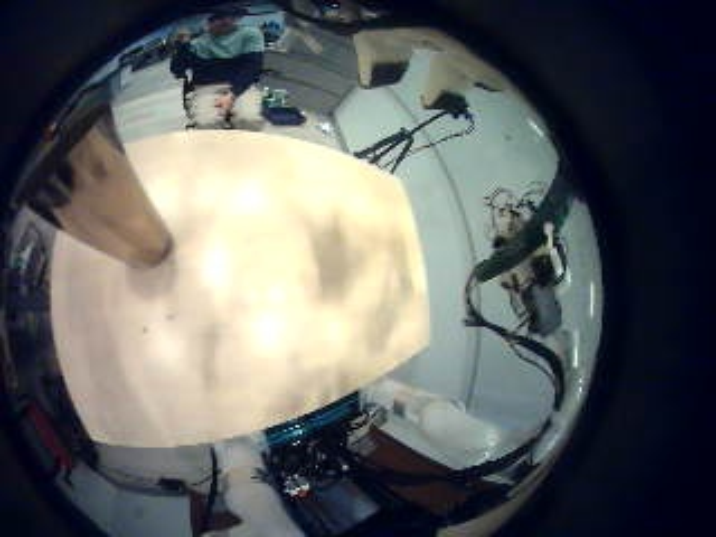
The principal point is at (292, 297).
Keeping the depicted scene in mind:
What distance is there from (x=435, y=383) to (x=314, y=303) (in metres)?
1.292

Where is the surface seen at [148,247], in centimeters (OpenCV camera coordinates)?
(-21.9, -7.6, 19.3)

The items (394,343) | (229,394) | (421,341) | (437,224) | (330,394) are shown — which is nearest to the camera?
(229,394)

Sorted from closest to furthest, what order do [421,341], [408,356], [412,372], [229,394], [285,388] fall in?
[229,394] → [285,388] → [408,356] → [421,341] → [412,372]

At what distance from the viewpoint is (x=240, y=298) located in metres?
0.317

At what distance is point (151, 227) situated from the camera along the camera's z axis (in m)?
0.177

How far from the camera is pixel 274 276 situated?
1.137ft

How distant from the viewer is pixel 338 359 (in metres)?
0.406

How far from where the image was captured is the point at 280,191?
0.361 metres

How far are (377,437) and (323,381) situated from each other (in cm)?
161.1

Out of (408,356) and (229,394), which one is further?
(408,356)

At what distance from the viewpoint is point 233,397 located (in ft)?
0.985

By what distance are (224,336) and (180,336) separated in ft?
0.280

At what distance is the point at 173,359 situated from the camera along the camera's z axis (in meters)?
0.259

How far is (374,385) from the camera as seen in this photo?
47.0 cm

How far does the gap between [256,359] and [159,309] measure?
209mm

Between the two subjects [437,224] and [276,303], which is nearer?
[276,303]

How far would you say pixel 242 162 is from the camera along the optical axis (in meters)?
0.324

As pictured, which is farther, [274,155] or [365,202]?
[365,202]

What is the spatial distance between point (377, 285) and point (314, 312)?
0.766ft

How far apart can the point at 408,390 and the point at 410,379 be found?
103.5cm

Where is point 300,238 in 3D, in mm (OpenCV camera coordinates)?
(13, -139, 377)

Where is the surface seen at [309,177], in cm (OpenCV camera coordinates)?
(4.0, -33.0, 39.7)
